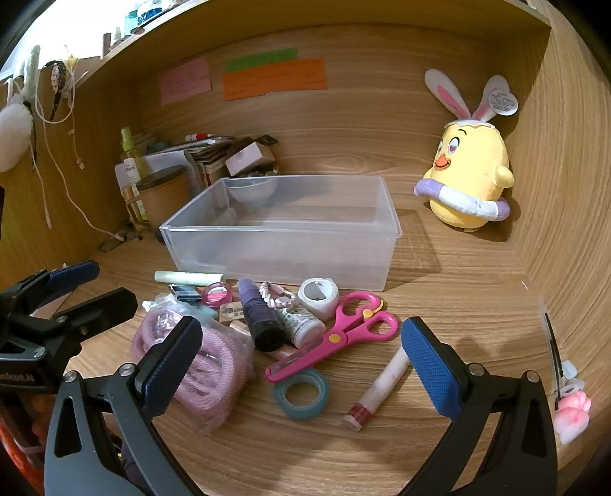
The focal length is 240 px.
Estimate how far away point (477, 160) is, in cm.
23.5
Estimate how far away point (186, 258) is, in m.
0.27
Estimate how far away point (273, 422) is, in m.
0.14
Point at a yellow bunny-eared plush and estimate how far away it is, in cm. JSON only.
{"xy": [474, 166], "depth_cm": 24.0}
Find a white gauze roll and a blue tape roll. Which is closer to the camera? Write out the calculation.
White gauze roll: at (319, 293), depth ~ 22.1 cm
Blue tape roll: at (308, 376), depth ~ 15.7 cm
Compare the depths: 15.7 < 22.1
Closer: blue tape roll
